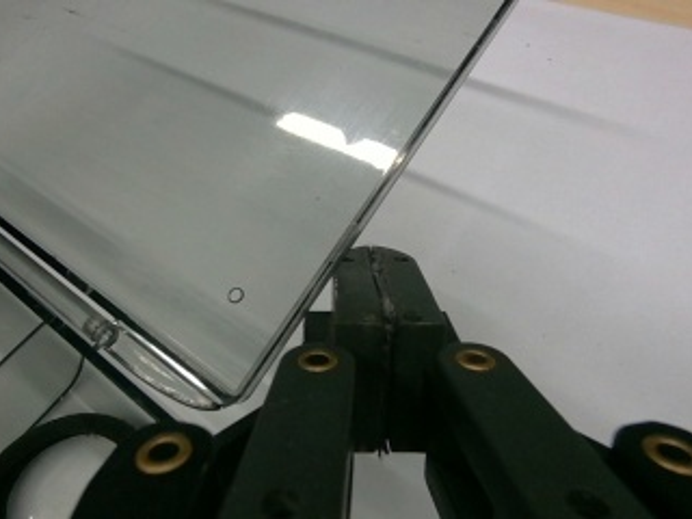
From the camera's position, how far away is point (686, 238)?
0.467ft

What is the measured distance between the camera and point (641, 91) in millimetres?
177

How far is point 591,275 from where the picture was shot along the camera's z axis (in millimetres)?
138

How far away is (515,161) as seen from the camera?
16.3 cm

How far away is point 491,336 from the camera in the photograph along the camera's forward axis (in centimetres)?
13.0

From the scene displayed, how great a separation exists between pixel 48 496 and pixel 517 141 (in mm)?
177

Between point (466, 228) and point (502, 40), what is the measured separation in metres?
0.102

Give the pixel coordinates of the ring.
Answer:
(35, 466)

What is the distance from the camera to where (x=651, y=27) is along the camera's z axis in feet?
0.646

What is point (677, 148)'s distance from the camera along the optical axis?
16.1cm

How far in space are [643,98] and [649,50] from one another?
0.029 meters

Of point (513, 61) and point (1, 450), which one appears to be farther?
point (513, 61)

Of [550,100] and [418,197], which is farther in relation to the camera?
[550,100]

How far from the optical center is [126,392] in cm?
12.5

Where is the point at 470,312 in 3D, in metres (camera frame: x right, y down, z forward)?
(0.035, 0.015, 0.134)

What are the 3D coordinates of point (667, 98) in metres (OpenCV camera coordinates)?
(0.117, -0.059, 0.175)

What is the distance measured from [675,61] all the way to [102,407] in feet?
0.765

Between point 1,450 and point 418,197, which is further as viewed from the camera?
point 418,197
